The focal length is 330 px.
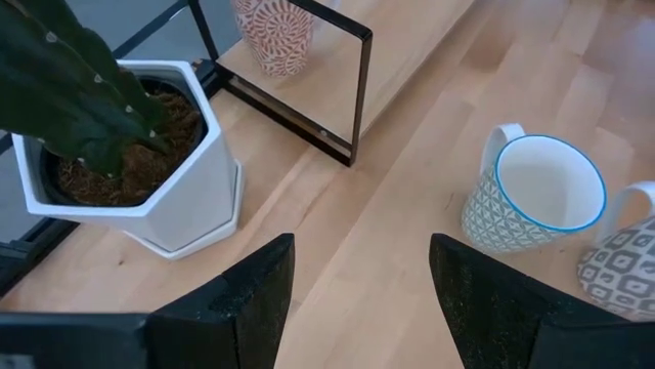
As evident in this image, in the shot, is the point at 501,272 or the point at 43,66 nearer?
the point at 501,272

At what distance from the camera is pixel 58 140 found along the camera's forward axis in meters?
0.187

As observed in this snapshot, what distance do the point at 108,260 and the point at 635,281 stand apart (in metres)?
0.473

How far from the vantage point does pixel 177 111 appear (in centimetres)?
25.5

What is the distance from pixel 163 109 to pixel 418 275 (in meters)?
0.270

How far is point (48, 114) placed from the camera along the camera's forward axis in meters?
0.177

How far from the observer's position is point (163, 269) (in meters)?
0.328

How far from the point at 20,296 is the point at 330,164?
13.01 inches

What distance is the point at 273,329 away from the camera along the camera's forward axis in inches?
3.24

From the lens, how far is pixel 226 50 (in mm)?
409

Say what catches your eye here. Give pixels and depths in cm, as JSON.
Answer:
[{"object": "grey-patterned mug", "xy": [626, 256], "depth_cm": 26.7}]

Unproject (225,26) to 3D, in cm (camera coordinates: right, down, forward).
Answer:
(-13.1, -20.1, 41.0)

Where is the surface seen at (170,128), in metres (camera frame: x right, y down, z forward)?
(-0.121, -0.044, 0.248)

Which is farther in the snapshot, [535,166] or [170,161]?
[535,166]

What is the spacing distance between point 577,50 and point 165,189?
56.9 cm

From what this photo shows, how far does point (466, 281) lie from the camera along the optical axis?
0.081 m

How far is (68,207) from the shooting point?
21.0cm

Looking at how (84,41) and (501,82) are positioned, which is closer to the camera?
(84,41)
